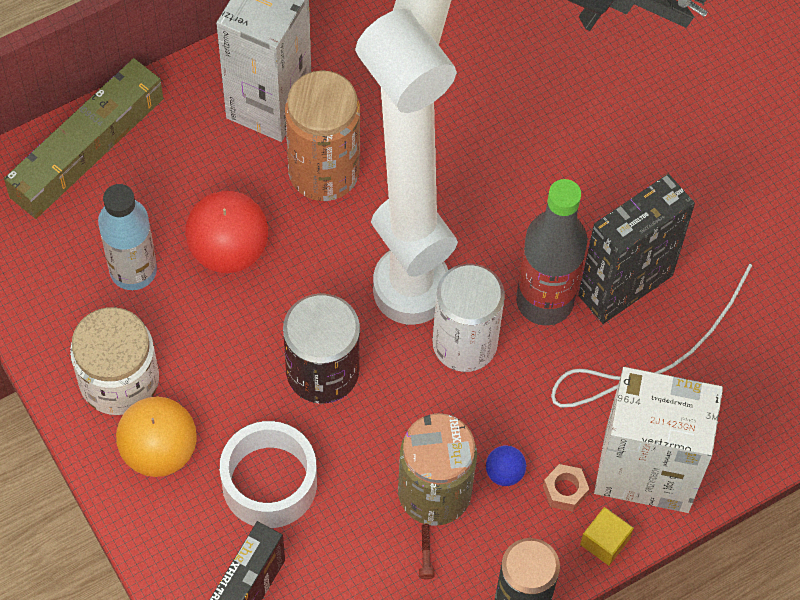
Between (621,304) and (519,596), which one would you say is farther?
(621,304)

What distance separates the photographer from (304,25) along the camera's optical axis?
2219 mm

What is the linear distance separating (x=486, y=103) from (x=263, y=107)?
0.809 feet

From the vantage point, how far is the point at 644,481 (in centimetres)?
210.7

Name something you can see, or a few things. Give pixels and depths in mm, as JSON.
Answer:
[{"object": "jar", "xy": [114, 360], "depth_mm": 2111}, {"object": "box", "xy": [635, 248], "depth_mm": 2113}]

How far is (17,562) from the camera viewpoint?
2.77 metres

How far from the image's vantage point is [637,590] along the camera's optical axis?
2.77 meters

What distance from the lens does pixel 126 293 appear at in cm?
224.7

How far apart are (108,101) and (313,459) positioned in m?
0.46

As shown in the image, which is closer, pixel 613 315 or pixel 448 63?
pixel 448 63

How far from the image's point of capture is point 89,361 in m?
2.11

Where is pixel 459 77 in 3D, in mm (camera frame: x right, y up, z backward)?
(64, 240, -2365)

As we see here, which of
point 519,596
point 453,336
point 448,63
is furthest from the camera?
point 453,336

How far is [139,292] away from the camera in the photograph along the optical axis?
2248mm

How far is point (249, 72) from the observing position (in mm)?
2225

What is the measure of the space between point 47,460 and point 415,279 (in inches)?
32.75

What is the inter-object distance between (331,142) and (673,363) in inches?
16.23

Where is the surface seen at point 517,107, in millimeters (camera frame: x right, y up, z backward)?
(126, 206, -2351)
